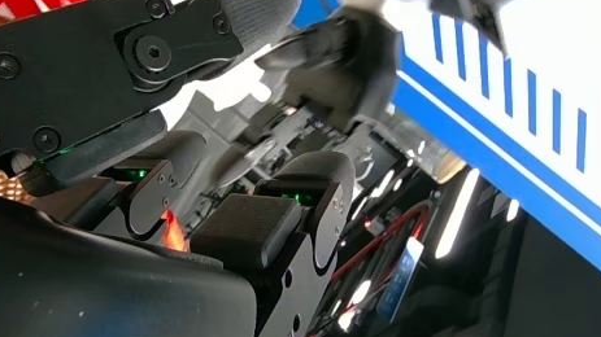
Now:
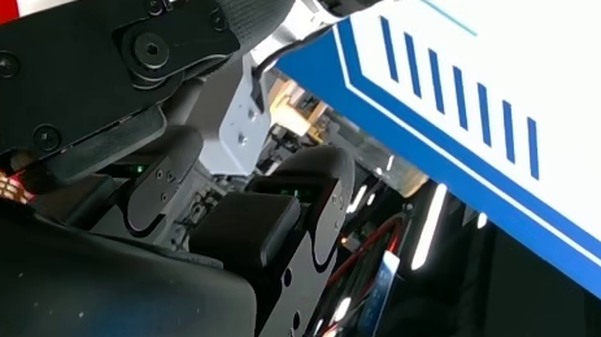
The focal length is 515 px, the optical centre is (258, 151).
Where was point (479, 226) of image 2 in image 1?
[508, 219]
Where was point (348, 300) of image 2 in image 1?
[368, 283]
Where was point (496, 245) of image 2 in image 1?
[524, 239]
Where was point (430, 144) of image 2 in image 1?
[471, 130]
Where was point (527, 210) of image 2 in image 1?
[568, 204]
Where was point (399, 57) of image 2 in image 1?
[446, 40]
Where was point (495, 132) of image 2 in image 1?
[541, 121]
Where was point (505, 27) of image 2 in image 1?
[562, 12]
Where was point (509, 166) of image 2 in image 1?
[553, 156]
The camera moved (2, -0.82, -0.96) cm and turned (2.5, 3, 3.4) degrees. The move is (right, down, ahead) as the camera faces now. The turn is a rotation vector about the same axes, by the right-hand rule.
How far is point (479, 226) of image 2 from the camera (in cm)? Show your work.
Match in image 1: (508, 219)
Lens distortion: small
With the camera's turn undone = (508, 219) rotated by (-2.5, -3, -3.4) degrees = (481, 226)
Parallax in x = 481 - 479 = 2 px, too small to triangulate
Depth by eye: about 424.8 cm
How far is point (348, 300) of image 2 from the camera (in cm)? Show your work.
Match in image 1: (368, 283)
Lens distortion: small
With the camera's turn undone = (368, 283) rotated by (-2.5, -3, -3.4) degrees = (350, 300)
Parallax in x = 350 - 348 = 2 px, too small to triangulate
Depth by eye: about 441.0 cm
